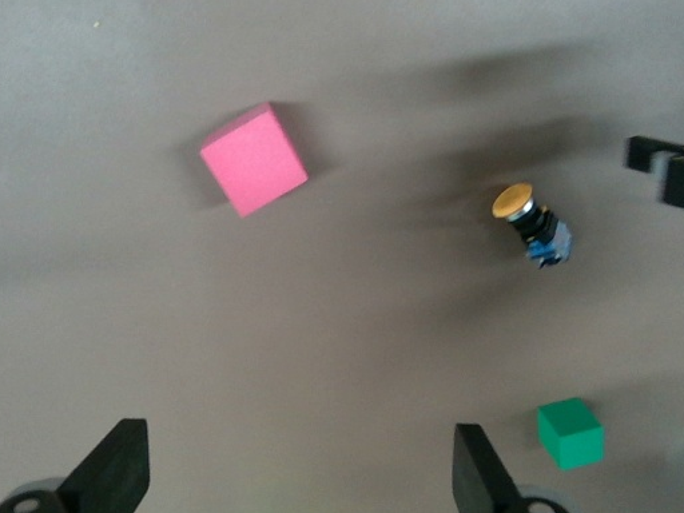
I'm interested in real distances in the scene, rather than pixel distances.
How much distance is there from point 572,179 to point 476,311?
0.517 feet

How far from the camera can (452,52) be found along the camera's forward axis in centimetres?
42.9

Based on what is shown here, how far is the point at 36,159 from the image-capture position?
41.5 centimetres

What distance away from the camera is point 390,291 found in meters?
0.508

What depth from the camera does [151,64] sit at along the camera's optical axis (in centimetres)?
40.0

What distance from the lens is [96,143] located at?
16.42 inches

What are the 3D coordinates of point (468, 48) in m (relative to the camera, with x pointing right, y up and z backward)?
(0.105, 0.172, -0.429)

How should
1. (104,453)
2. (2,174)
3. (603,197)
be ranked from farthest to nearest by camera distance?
(603,197)
(2,174)
(104,453)

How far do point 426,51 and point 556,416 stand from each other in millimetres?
413

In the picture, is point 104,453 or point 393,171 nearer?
point 104,453

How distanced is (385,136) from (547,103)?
147 millimetres

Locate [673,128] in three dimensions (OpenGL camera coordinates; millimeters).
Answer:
(309, 119, -483)

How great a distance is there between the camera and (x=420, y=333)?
532 millimetres

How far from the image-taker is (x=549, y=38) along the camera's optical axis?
1.429 feet

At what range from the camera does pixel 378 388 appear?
0.552 meters

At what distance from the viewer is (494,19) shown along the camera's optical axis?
1.390ft

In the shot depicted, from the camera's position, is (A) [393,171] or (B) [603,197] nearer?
(A) [393,171]

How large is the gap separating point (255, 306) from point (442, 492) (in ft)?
1.122

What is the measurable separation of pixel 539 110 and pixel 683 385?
1.292ft

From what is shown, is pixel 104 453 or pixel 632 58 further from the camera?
pixel 632 58

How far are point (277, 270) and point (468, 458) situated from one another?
0.364 meters

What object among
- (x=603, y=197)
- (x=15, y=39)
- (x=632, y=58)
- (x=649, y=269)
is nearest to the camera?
(x=15, y=39)

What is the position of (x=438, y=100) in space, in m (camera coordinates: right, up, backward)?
(0.083, 0.133, -0.443)
